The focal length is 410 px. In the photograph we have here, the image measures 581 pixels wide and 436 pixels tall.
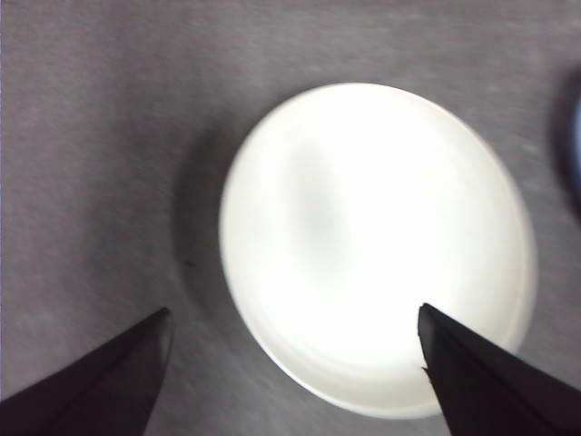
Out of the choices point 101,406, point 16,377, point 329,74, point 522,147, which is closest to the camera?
point 101,406

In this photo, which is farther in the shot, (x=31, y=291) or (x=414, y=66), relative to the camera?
(x=414, y=66)

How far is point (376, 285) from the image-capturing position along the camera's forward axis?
0.877 ft

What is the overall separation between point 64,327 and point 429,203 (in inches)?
9.47

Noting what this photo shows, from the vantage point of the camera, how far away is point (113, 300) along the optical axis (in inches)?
9.37

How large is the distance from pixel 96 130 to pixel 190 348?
146 mm

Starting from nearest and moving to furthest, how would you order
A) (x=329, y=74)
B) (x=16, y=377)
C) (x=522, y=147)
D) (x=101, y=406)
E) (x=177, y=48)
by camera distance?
(x=101, y=406) → (x=16, y=377) → (x=177, y=48) → (x=329, y=74) → (x=522, y=147)

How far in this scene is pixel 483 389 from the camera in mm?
86

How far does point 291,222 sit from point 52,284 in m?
0.143

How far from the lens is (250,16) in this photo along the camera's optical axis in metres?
0.301

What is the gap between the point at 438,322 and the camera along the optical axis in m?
0.107

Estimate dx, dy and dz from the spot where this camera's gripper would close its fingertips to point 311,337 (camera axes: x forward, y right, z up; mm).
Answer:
(124, 8, -42)

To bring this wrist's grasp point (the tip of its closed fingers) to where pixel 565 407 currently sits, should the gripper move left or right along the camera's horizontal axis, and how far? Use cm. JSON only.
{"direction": "right", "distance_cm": 4.5}

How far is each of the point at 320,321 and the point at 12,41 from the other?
0.262 m

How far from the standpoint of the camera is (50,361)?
0.735 feet

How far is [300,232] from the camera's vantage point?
0.878 ft

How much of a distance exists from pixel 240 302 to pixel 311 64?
182 mm

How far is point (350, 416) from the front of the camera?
9.89 inches

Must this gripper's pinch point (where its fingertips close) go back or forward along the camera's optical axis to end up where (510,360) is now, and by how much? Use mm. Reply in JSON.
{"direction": "back", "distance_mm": 36}

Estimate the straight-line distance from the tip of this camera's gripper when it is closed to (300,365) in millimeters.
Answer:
121

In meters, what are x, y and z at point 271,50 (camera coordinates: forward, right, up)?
(0.299, -0.018, 0.122)

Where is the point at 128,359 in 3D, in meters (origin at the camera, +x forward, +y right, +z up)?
(0.095, -0.039, -0.032)

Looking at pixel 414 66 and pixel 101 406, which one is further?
pixel 414 66

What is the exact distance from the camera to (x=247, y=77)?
0.290m

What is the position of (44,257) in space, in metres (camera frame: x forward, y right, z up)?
(0.235, -0.144, -0.022)

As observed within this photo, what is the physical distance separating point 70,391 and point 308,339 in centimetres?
17.9

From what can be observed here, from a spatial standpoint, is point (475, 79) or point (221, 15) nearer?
point (221, 15)
